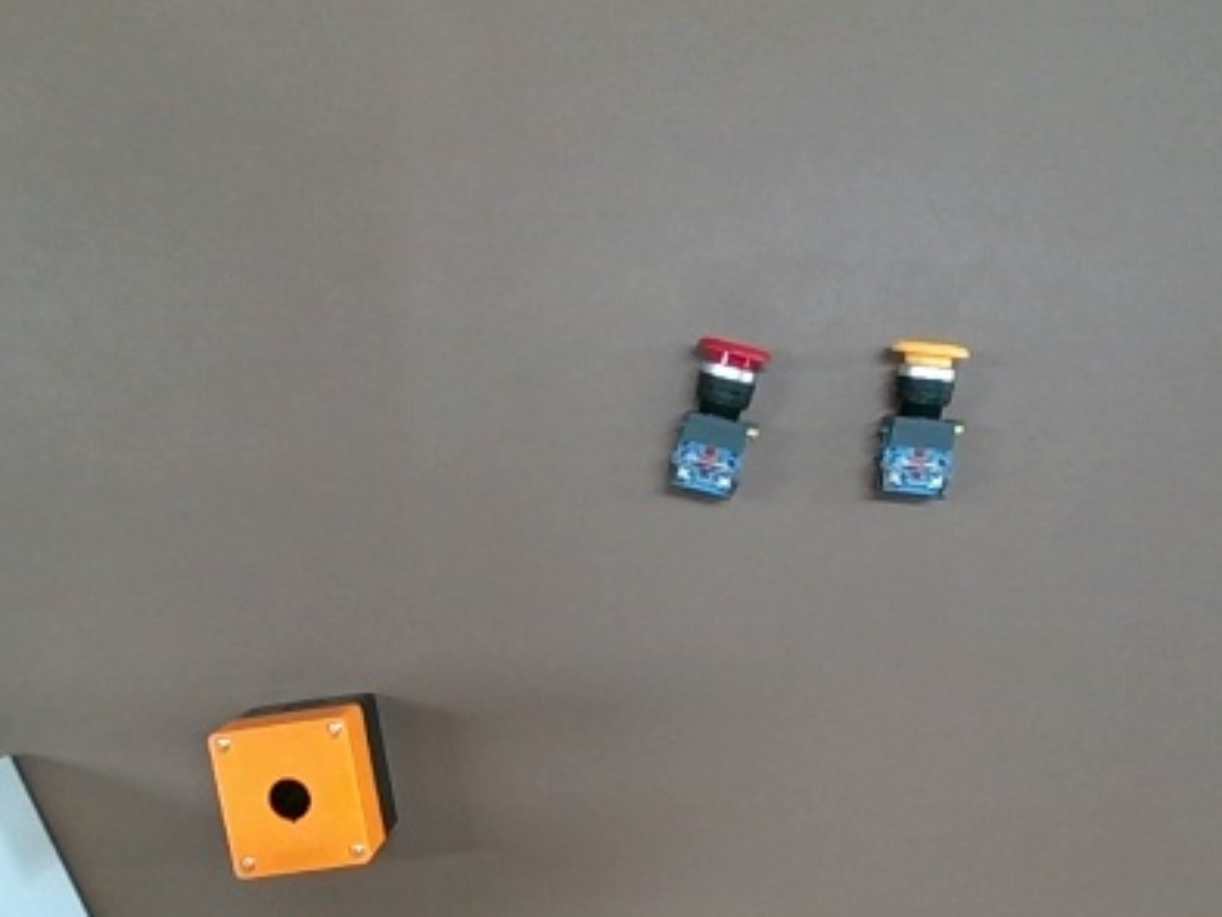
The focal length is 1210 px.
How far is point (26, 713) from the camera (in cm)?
66.9
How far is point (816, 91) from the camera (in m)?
0.61
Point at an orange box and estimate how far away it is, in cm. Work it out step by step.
Pixel: (300, 769)
Edge pixels: (221, 802), (386, 774)
Span in the image = sqrt((386 - 221)^2 + (802 - 774)^2) = 167 px
Real span: about 8.4 cm
Depth = focal length * real span / span in the image = 1210 * 8.4 / 167 = 60.9 cm
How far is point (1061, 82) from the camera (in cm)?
60.3
